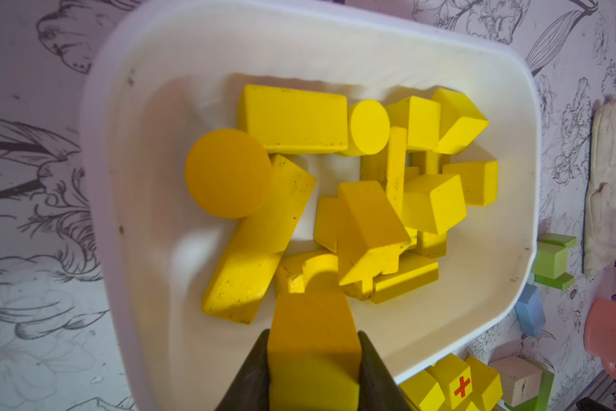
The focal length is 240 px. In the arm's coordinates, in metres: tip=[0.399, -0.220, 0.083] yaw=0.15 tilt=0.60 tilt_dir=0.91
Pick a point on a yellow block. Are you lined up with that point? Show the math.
Yellow block: at (254, 252)
Going straight down, the gripper lands at: (314, 344)
Offset right in the picture ≈ -0.012 m
Offset up in the picture ≈ 0.025 m
Picture right, in the arm's axes = (cos(yaw), sin(yaw)) = (cos(0.15), sin(0.15)) = (0.989, 0.149)
Picture up, in the arm's axes = (-sin(yaw), cos(yaw)) = (-0.149, 0.989)
Move = offset right × picture right + offset up × picture up = -0.012 × (0.989, 0.149) + 0.025 × (-0.149, 0.989) = (-0.016, 0.023) m
Target = tip + move = (0.399, -0.220) + (-0.016, 0.023) = (0.383, -0.197) m
Distance to move = √((-0.016)² + 0.023²) = 0.028 m
Lined up (within 0.02 m)? 0.028 ≥ 0.02, so no
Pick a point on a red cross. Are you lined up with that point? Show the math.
Red cross: at (462, 384)
Going straight down, the gripper lands at: (314, 344)
Offset right in the picture ≈ 0.168 m
Offset up in the picture ≈ -0.104 m
Picture right, in the arm's axes = (cos(yaw), sin(yaw)) = (cos(0.15), sin(0.15)) = (0.989, 0.149)
Picture up, in the arm's axes = (-sin(yaw), cos(yaw)) = (-0.149, 0.989)
Move = offset right × picture right + offset up × picture up = 0.168 × (0.989, 0.149) + (-0.104) × (-0.149, 0.989) = (0.182, -0.078) m
Target = tip + move = (0.399, -0.220) + (0.182, -0.078) = (0.581, -0.298) m
Distance to move = √(0.182² + (-0.078)²) = 0.198 m
Lined up (within 0.02 m)? 0.198 ≥ 0.02, so no
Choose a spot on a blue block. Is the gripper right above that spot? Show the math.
Blue block: at (528, 305)
Going straight down, the gripper lands at: (314, 344)
Offset right in the picture ≈ 0.310 m
Offset up in the picture ≈ -0.069 m (measured in the arm's xy plane; from this camera angle, the point appears above the landing spot)
Picture right, in the arm's axes = (cos(yaw), sin(yaw)) = (cos(0.15), sin(0.15)) = (0.989, 0.149)
Picture up, in the arm's axes = (-sin(yaw), cos(yaw)) = (-0.149, 0.989)
Move = offset right × picture right + offset up × picture up = 0.310 × (0.989, 0.149) + (-0.069) × (-0.149, 0.989) = (0.317, -0.022) m
Target = tip + move = (0.399, -0.220) + (0.317, -0.022) = (0.716, -0.242) m
Distance to move = √(0.317² + (-0.022)²) = 0.318 m
Lined up (within 0.02 m)? 0.318 ≥ 0.02, so no
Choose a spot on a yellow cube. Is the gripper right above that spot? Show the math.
Yellow cube: at (464, 122)
Going straight down, the gripper lands at: (314, 344)
Offset right in the picture ≈ 0.118 m
Offset up in the picture ≈ 0.099 m
Picture right, in the arm's axes = (cos(yaw), sin(yaw)) = (cos(0.15), sin(0.15)) = (0.989, 0.149)
Picture up, in the arm's axes = (-sin(yaw), cos(yaw)) = (-0.149, 0.989)
Move = offset right × picture right + offset up × picture up = 0.118 × (0.989, 0.149) + 0.099 × (-0.149, 0.989) = (0.102, 0.115) m
Target = tip + move = (0.399, -0.220) + (0.102, 0.115) = (0.501, -0.105) m
Distance to move = √(0.102² + 0.115²) = 0.154 m
Lined up (within 0.02 m)? 0.154 ≥ 0.02, so no
